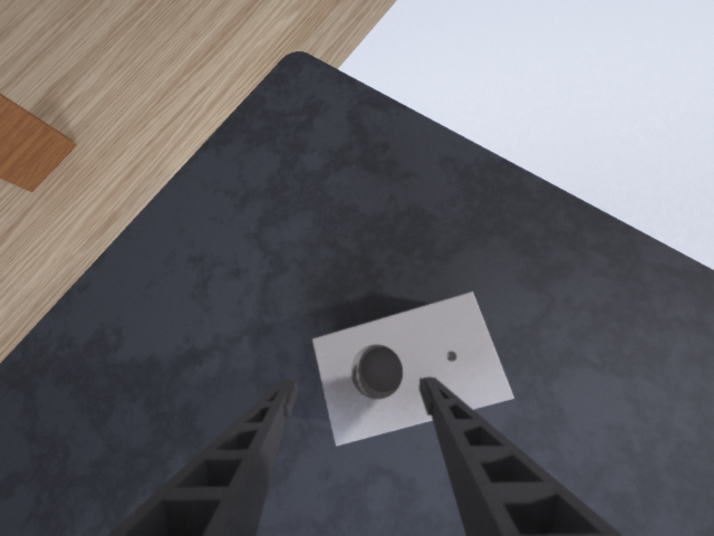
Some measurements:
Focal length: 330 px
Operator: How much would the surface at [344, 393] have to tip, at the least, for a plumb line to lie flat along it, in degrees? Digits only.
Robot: 90
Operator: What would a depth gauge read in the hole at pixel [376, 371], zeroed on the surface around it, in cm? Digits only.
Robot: 3
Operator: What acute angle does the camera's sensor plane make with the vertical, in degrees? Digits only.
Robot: 72
